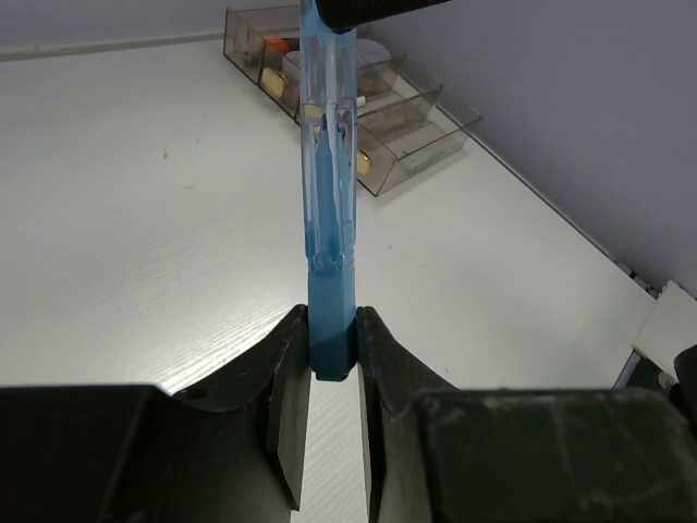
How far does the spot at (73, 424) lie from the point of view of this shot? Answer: Its depth is about 0.033 m.
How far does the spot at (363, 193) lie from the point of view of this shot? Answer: Its depth is about 0.528 m.
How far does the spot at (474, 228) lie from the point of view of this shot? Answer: Its depth is about 0.561 m.
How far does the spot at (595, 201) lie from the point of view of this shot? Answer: Its depth is about 0.657 m.
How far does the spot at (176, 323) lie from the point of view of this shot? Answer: Its depth is about 0.355 m.
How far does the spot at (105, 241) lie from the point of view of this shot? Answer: Its depth is about 0.376 m.
